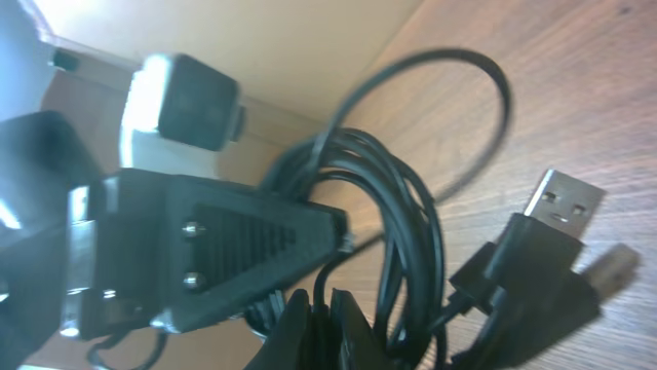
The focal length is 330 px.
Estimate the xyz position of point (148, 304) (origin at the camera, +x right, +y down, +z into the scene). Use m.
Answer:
(-0.072, 0.049, 0.135)

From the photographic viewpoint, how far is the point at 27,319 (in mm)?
176

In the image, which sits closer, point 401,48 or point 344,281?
point 344,281

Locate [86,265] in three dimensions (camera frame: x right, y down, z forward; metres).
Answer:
(-0.091, 0.031, 0.126)

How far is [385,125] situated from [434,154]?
0.181m

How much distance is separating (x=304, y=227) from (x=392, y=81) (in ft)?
1.692

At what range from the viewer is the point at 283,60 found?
781 millimetres

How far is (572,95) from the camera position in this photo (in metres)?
0.237

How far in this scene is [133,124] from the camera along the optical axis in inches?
6.05

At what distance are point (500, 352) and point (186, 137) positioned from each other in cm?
15.3

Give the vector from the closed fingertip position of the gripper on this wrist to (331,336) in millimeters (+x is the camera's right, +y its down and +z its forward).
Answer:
(2, 3, -13)

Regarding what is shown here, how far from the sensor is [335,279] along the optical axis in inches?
23.01

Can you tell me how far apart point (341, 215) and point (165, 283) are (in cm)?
7.6

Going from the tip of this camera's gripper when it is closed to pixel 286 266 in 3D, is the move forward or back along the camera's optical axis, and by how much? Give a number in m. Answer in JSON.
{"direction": "forward", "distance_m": 0.025}

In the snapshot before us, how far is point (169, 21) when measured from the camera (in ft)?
2.417

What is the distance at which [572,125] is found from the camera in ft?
0.758

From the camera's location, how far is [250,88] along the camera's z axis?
922mm

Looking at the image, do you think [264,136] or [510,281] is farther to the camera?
[264,136]

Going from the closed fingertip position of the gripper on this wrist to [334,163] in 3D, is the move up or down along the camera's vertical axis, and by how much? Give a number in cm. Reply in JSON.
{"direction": "up", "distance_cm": 4.2}

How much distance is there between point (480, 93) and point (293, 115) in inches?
28.20

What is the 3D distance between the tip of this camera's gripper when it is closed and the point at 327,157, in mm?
49

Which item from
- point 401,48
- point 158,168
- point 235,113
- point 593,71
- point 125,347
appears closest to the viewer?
point 158,168

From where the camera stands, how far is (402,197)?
0.099 metres

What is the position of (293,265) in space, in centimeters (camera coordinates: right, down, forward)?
(-1.1, 2.9, 11.9)

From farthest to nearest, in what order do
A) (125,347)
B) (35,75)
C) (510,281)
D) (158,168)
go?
(35,75) → (125,347) → (158,168) → (510,281)

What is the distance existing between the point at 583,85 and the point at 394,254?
0.226 m

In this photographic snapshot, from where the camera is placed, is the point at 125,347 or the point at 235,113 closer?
the point at 235,113
